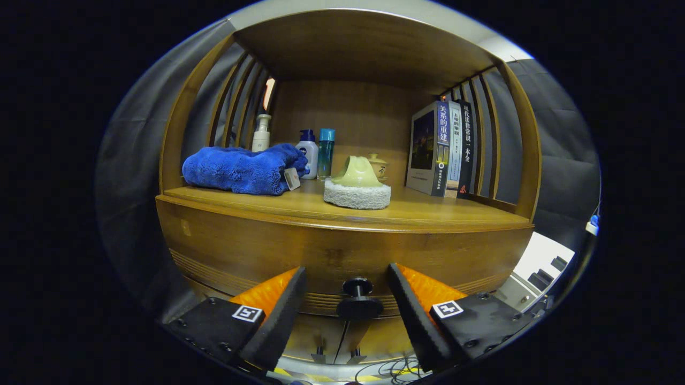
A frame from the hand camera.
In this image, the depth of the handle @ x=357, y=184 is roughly 18 cm.
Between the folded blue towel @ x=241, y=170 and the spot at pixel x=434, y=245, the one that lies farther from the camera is the folded blue towel @ x=241, y=170.
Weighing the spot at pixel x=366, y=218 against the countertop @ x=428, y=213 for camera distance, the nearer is the spot at pixel x=366, y=218.
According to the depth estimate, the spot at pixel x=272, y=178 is 18 cm from the camera.
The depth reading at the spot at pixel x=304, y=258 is 14 cm.
